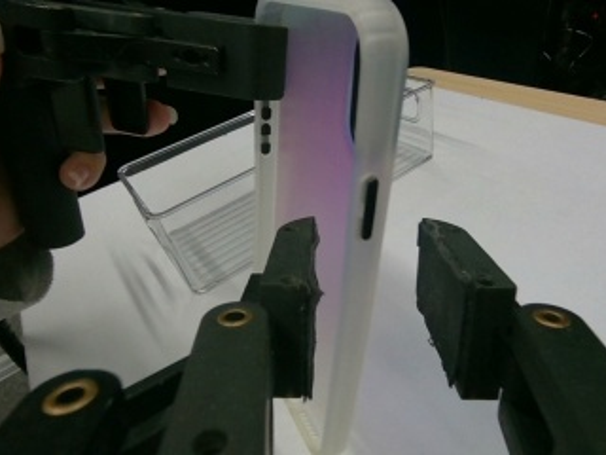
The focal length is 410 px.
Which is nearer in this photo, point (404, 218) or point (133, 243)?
point (404, 218)

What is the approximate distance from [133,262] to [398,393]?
0.245m

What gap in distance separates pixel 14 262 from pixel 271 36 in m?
0.180

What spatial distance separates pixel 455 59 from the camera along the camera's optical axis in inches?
56.46

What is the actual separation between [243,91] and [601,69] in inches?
78.03

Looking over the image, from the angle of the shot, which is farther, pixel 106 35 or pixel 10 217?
pixel 10 217

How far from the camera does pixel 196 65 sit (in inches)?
4.95

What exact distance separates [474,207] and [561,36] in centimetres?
169.9

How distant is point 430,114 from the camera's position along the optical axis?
1.183 feet

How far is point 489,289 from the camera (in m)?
0.071

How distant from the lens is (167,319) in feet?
0.957

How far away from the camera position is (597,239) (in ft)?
0.851

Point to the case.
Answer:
(334, 190)

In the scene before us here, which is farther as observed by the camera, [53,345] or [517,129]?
[517,129]

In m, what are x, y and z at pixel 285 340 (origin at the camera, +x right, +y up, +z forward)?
(-0.003, -0.019, 0.070)

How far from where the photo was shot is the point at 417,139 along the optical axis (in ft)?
1.272

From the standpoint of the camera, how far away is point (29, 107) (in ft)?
0.550

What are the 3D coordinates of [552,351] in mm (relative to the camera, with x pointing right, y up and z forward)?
(38, -19, 59)
